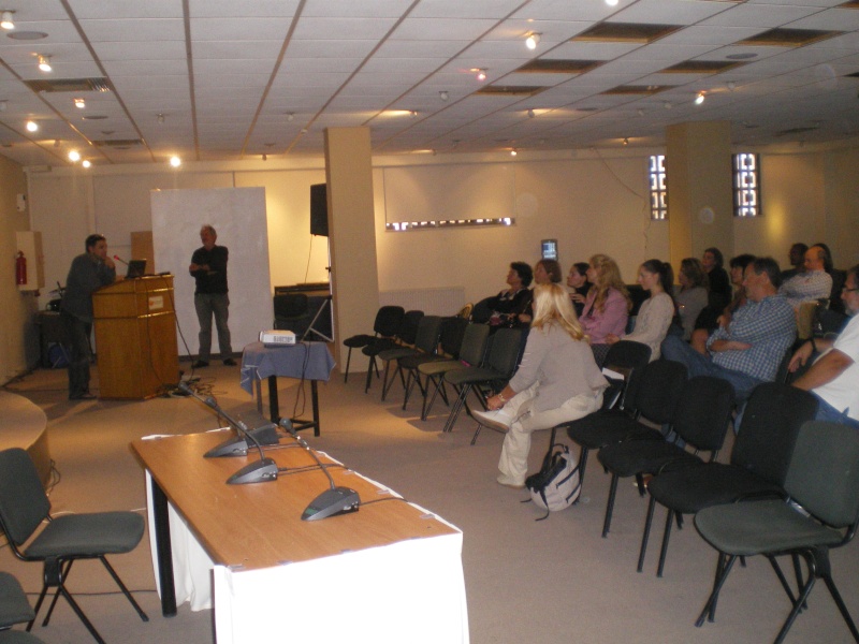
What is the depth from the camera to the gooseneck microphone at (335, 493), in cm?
259.0
